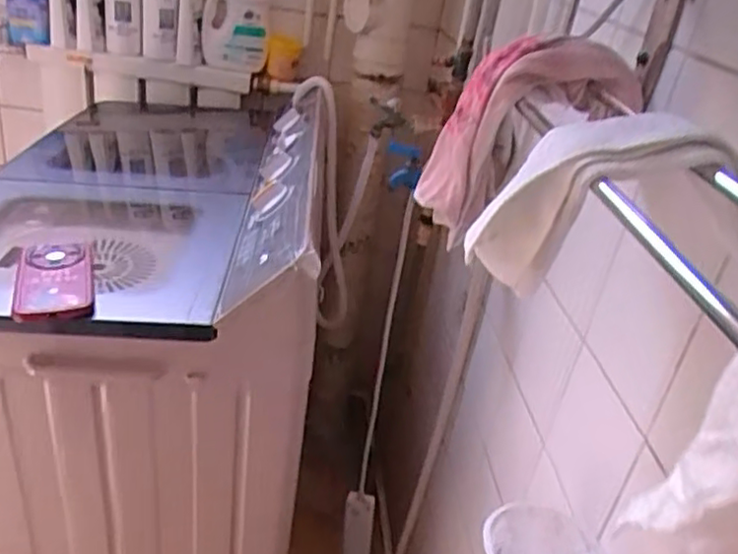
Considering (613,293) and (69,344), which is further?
(69,344)

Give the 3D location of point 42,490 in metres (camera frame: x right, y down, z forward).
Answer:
(-0.422, 0.276, 0.872)

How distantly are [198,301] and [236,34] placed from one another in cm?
102.3

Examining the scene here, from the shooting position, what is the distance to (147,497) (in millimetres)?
901

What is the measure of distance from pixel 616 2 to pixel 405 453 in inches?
56.39

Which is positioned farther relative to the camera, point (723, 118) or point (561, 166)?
point (723, 118)

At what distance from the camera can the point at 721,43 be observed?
0.547 meters

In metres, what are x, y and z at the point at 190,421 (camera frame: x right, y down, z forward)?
(-0.227, 0.184, 0.855)

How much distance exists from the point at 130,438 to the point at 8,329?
0.203m

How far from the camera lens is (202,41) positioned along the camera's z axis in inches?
65.36

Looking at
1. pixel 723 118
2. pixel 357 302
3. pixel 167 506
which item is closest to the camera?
pixel 723 118

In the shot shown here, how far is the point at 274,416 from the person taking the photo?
0.866 meters

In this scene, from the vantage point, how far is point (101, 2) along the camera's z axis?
1692 mm

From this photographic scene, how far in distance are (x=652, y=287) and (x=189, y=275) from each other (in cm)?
56.8

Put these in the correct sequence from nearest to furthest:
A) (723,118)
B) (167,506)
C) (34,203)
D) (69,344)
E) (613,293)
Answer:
(723,118), (613,293), (69,344), (167,506), (34,203)

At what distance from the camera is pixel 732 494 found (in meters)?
0.235

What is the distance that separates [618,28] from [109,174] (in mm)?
870

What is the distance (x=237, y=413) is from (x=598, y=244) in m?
0.486

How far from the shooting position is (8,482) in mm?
864

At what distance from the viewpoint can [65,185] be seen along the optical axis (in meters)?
1.137

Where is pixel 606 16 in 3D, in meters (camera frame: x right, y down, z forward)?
(0.253, -0.278, 0.707)

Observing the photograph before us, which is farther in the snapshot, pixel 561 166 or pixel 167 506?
pixel 167 506

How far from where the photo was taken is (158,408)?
83.7 centimetres
